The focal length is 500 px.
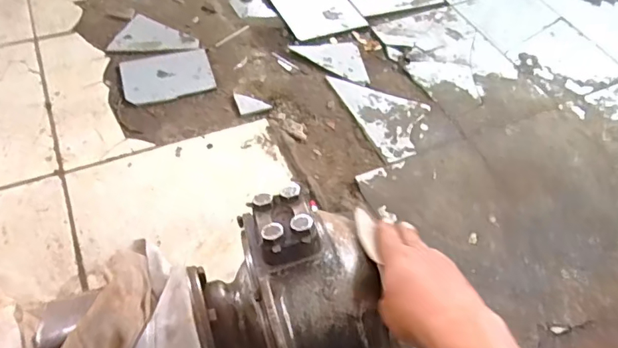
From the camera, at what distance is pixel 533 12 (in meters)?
1.219

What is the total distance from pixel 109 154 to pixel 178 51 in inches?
11.45

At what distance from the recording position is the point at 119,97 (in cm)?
100.2

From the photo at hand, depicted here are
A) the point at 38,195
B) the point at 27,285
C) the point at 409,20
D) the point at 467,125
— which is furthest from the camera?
the point at 409,20

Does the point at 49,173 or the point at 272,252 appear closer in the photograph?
the point at 272,252

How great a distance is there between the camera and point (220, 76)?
3.467 ft

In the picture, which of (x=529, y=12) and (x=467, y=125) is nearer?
(x=467, y=125)

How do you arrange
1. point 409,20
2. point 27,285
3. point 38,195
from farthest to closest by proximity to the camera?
1. point 409,20
2. point 38,195
3. point 27,285

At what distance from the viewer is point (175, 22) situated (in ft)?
3.702

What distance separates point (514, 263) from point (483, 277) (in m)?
0.073

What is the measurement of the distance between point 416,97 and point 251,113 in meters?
0.349

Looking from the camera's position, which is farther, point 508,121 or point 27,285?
point 508,121

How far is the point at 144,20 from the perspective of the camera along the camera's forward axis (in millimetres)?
1124

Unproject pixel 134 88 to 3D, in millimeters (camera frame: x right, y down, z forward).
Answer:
(-355, -174, 1016)

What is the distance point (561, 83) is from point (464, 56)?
0.217m

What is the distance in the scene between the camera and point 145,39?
3.576 feet

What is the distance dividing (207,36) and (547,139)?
0.758 metres

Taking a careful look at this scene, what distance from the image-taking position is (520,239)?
2.874ft

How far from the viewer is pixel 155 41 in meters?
1.092

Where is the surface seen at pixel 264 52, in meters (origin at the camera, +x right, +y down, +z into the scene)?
(-0.098, -0.269, 1.109)

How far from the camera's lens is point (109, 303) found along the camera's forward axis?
0.401 meters

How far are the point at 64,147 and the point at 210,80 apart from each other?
0.310 metres

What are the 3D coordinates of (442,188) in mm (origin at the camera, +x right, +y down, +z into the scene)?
(245, 26, 919)
